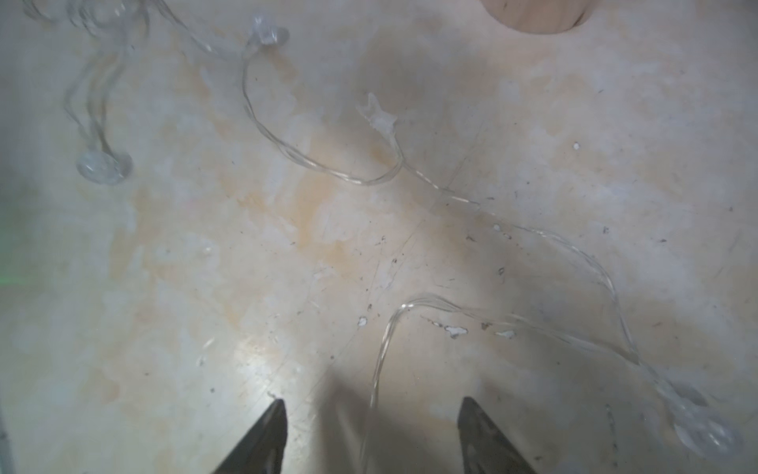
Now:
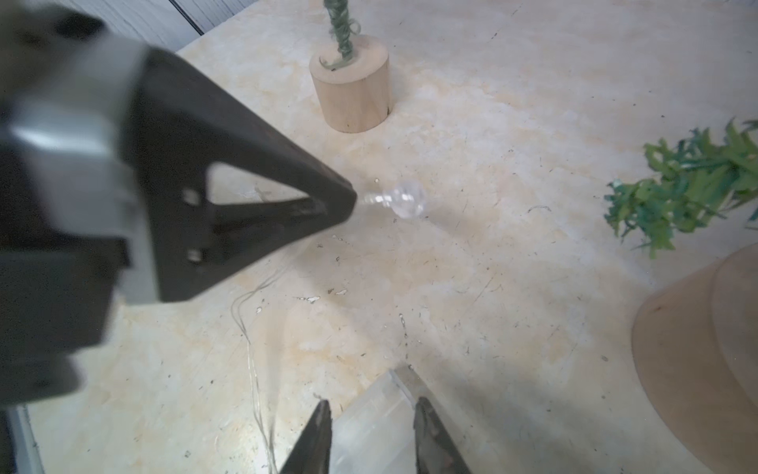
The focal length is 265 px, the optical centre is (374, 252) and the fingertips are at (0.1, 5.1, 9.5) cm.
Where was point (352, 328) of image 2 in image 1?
[521, 404]
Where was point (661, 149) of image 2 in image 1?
out of view
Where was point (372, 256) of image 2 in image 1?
[562, 285]
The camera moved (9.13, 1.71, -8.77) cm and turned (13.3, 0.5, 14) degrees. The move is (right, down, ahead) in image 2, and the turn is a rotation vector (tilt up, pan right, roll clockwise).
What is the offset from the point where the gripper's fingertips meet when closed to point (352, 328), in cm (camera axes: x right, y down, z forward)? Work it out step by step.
Same point in image 1: (521, 404)
Lens distortion: small
Without the rotation = (521, 404) rotated by (-13.3, -0.5, -14) degrees = (588, 448)
Parallax in x = 588 − 352 = 236 px
Pixels from centre = 588 − 374 = 214 px
Depth = (focal length × move right − pixels from centre × move ahead) / parallax = (265 × 9.13 − 214 × (-8.77)) / 236 = (2419.45 − (-1876.78)) / 236 = 4296.23 / 236 = 18.2 cm
Right of the camera ≈ -1.5 cm
Down from the camera ≈ 4.9 cm
From the fingertips = (right, down, depth) − fingertips = (-1.5, 4.9, 18.2) − (0.1, 5.1, 9.5) = (-1.6, -0.2, 8.7) cm
Is that point where the fingertips would close? no
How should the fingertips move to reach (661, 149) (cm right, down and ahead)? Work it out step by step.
Same point in image 1: out of view, so can't triangulate
Depth by eye ≈ 9.5 cm
Right of the camera ≈ 10.4 cm
Down from the camera ≈ -3.5 cm
From the fingertips = (right, down, depth) − fingertips = (10.4, -3.5, 9.5) − (0.1, 5.1, 9.5) = (10.3, -8.6, 0.0) cm
Is that point where the fingertips would close? no
